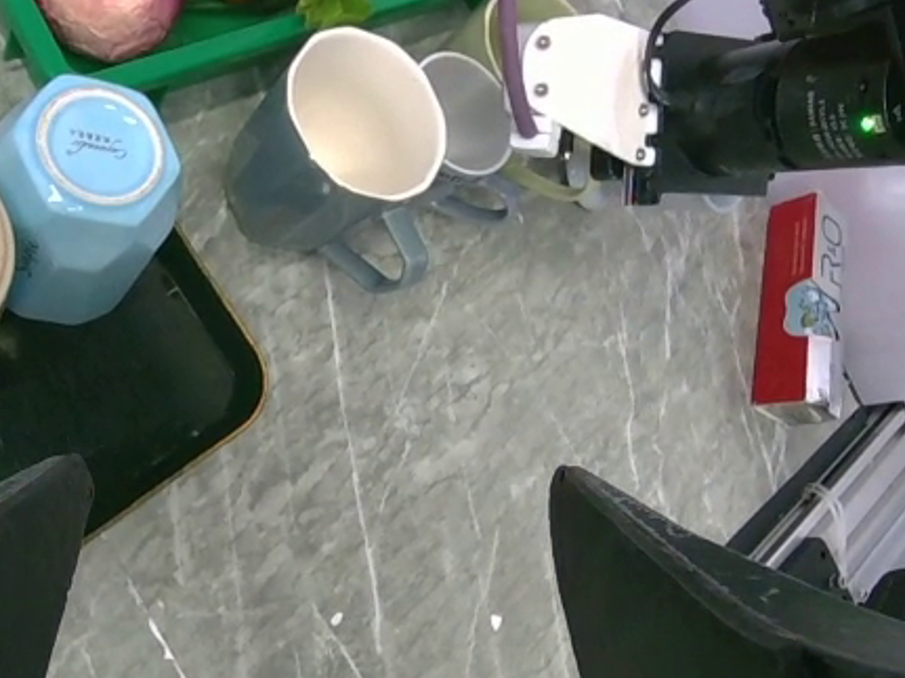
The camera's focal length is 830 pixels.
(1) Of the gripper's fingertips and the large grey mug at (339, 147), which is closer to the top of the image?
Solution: the large grey mug at (339, 147)
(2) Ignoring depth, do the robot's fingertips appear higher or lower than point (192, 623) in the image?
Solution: higher
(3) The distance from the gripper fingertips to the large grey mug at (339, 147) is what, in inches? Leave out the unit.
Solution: 10.5
